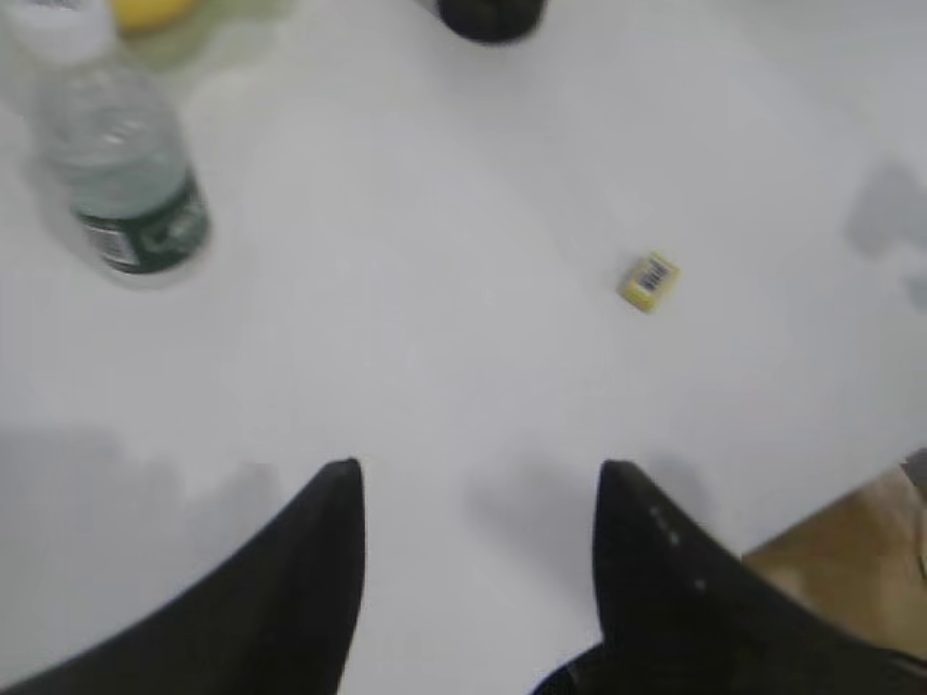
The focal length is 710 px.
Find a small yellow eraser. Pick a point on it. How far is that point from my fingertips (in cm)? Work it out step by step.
Where the fingertips would meet: pixel (479, 530), depth ≈ 12.0 cm
Small yellow eraser: pixel (652, 278), depth ≈ 41.8 cm
Ahead = object depth − fingertip depth = 41.8 − 12.0 = 29.8 cm
Right of the fingertips ≈ 10.8 cm
Down from the fingertips ≈ -6.0 cm
Total distance = √(ahead² + right² + down²) = √(29.8² + 10.8² + (-6.0)²) = 32.3 cm
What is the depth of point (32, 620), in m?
0.314
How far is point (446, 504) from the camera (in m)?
0.357
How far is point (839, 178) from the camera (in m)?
0.482
